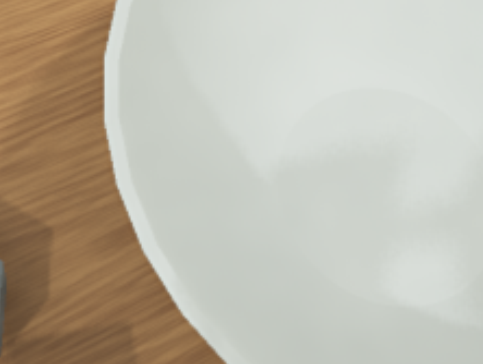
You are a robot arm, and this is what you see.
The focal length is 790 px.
- The bowl at (440,162) is further than the spot at (294,325) by how much (meters)? Number only.
= 0.038
- If I'm looking through this camera, how far away is the spot at (462,201) (meters)? Number only.
= 0.232
- Check whether the distance from the camera to the spot at (292,66) is below 0.4m. Yes or no?
= Yes
- Distance of the bowl at (440,162) relative to the spot at (371,210) (meters)? Number only.
= 0.029
- distance camera the spot at (192,249)
(Unit: meters) Number only.
= 0.187
- From where this photo was taken, how far away is the spot at (371,210) (meters)? Number only.
= 0.224
